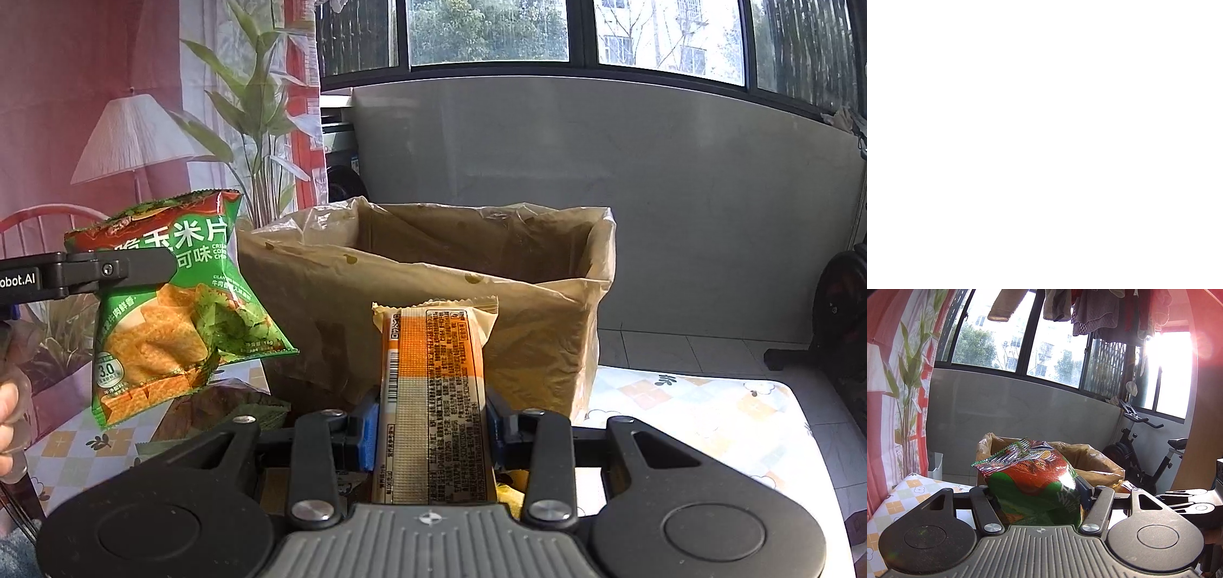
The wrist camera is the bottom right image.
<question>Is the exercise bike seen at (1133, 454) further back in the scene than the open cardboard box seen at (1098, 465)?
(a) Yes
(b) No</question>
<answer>(a)</answer>
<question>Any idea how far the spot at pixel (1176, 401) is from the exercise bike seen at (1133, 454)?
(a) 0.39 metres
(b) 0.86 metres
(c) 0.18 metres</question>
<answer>(b)</answer>
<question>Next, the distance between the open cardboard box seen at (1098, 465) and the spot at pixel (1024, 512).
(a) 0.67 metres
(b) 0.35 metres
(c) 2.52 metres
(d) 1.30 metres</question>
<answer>(b)</answer>
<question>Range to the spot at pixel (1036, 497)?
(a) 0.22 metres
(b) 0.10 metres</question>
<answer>(b)</answer>
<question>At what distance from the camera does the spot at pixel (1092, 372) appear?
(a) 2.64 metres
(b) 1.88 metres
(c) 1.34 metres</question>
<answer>(b)</answer>
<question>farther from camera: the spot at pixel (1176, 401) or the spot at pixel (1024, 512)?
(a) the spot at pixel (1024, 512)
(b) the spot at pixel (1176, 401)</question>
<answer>(b)</answer>
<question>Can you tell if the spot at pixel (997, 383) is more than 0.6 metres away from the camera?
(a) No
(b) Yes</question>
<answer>(b)</answer>
